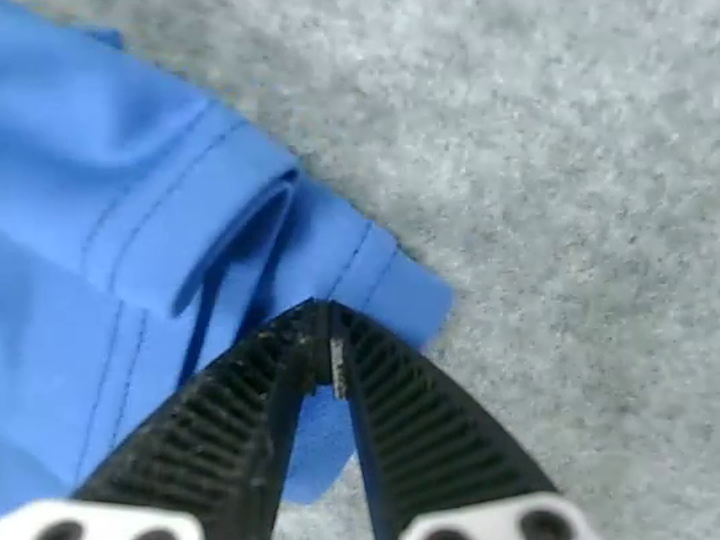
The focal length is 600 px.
Query: I'd like to know the distance between the stitched hem located at (195, 210) and point (96, 98). Answer in inches. Answer in JSON.
Result: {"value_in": 1.0}
Query: what depth is point (612, 350) at
Answer in inches. Answer in JSON.
Result: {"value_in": 5.8}
Query: Range to the stitched hem located at (195, 210), in inches? Answer in JSON.
Result: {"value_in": 4.4}
Query: Roughly how far is point (270, 304) from point (238, 155) in the actual scene, in inches? Answer in JSON.
Result: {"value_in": 1.4}
